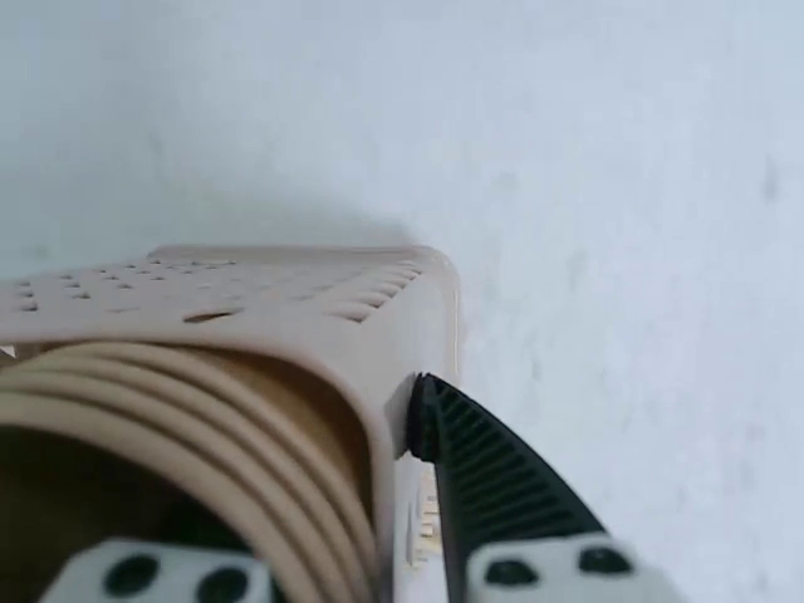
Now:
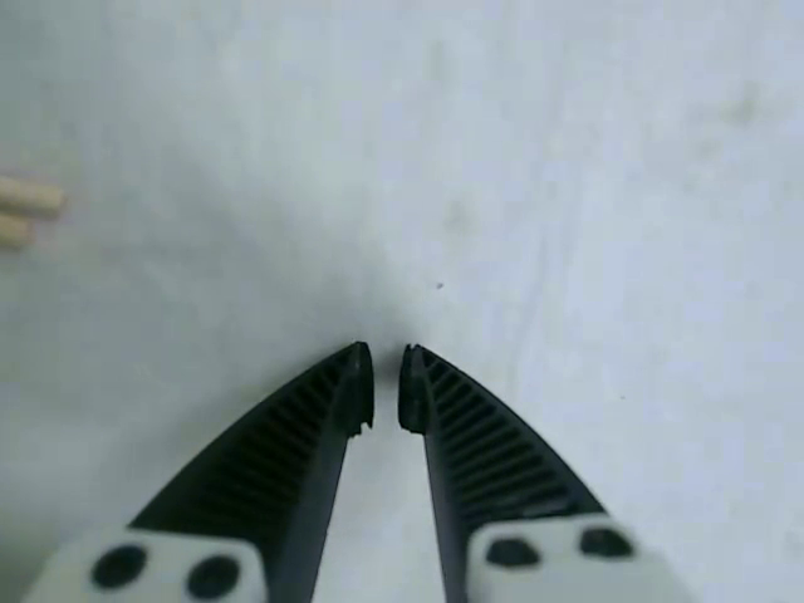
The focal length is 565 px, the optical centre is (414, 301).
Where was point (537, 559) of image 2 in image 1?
on the gripper
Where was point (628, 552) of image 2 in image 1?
on the gripper
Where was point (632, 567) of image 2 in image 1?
on the gripper
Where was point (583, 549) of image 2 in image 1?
on the gripper
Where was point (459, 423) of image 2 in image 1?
on the gripper
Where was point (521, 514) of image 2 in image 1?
on the gripper
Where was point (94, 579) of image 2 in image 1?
on the gripper
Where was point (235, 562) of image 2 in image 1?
on the gripper
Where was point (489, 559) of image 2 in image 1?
on the gripper
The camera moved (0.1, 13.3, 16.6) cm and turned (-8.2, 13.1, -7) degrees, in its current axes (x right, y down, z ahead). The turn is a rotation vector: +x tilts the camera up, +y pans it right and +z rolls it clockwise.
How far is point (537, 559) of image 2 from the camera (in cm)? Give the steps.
Same point in image 1: it moves with the camera, so can't triangulate
Estimated depth ≈ 7.7 cm
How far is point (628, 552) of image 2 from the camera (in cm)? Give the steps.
Same point in image 1: it moves with the camera, so can't triangulate
Estimated depth ≈ 7.9 cm
